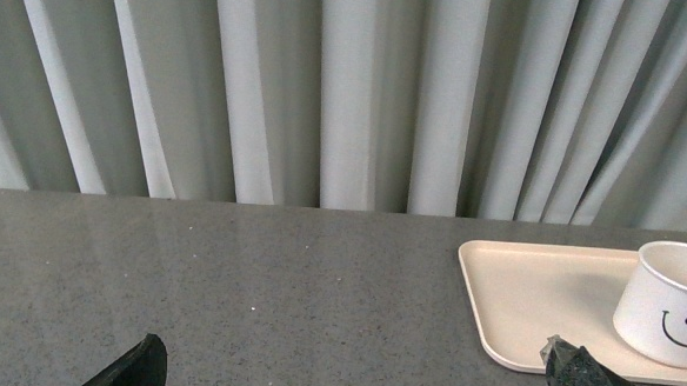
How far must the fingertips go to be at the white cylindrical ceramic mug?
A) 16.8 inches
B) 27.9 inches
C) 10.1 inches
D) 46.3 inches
A)

